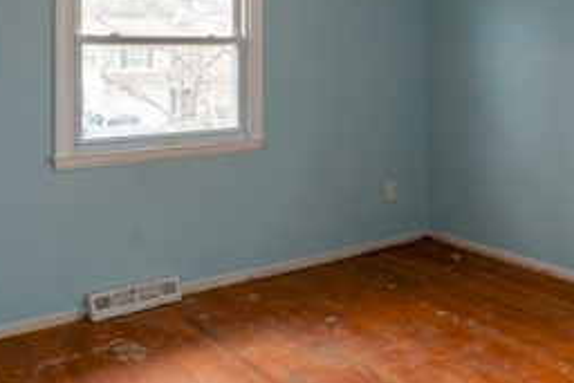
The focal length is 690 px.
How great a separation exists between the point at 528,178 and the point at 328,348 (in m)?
1.89

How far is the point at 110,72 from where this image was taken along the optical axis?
12.8 feet

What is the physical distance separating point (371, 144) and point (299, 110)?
2.18 ft

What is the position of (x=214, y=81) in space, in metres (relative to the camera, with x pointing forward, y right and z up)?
(4.26, -0.44, 0.69)

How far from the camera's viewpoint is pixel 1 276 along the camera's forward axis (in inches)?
146

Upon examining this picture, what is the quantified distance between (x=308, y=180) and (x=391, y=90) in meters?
0.94

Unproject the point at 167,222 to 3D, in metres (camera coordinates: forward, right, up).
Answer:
(4.15, -0.67, -0.16)

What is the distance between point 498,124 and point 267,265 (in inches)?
71.2

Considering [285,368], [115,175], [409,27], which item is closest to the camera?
[285,368]

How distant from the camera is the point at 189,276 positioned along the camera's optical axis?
14.0 feet

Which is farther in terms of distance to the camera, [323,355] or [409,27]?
[409,27]

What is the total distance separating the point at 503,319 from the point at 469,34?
2042 mm

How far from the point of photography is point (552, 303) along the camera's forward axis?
3.90m

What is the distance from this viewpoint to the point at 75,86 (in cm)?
374

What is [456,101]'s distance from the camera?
193 inches

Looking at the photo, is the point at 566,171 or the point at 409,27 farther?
the point at 409,27

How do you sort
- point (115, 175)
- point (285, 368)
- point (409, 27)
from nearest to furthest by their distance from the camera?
point (285, 368)
point (115, 175)
point (409, 27)

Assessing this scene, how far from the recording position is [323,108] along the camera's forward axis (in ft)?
15.3

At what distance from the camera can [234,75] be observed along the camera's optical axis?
432 cm

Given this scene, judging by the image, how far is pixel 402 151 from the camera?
5.09m

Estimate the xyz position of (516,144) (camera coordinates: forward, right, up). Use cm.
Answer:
(449, 154, 32)

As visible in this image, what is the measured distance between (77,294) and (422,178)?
2581 millimetres

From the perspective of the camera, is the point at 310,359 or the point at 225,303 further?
the point at 225,303
